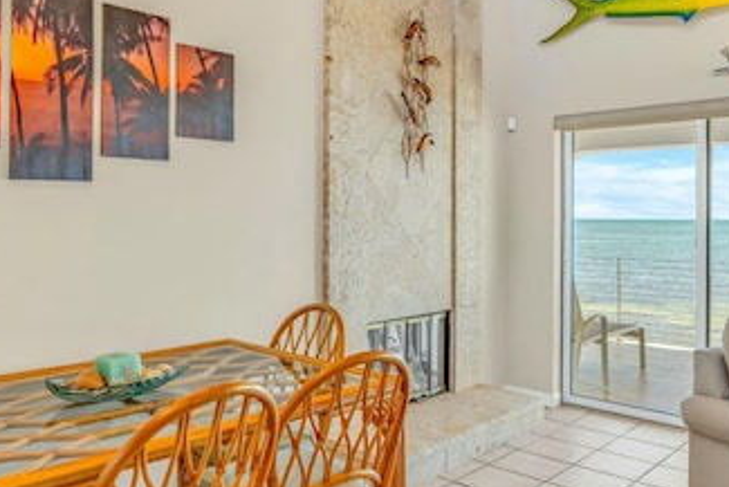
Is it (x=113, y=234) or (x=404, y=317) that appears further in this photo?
(x=404, y=317)

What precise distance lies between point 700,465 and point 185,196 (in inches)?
92.5

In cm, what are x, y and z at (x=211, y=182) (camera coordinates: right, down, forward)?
(-70, -28, 296)

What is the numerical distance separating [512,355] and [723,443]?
7.41 ft

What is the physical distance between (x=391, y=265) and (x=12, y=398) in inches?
89.9

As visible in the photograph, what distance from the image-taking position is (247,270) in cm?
315

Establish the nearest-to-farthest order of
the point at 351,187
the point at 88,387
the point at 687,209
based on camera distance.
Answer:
1. the point at 88,387
2. the point at 351,187
3. the point at 687,209

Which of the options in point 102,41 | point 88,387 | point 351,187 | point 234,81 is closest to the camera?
point 88,387

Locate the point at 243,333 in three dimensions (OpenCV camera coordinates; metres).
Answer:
(-0.58, 0.42, 3.16)

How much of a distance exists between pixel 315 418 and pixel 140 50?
5.42 feet

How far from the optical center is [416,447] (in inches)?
135

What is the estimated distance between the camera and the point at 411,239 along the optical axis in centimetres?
404

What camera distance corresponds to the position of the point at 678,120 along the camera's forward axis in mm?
4131

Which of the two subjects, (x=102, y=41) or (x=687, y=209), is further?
(x=687, y=209)

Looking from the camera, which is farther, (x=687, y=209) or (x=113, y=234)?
(x=687, y=209)

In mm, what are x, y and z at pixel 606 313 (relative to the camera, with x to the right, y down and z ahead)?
(1637, 461, 4664)

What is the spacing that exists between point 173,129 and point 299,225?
0.86 m

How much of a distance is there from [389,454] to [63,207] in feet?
4.88

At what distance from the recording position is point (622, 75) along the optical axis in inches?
169

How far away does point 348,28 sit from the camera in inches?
139

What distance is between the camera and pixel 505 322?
487 cm

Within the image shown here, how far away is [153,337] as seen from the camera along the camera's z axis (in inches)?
109

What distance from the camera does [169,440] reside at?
159 cm
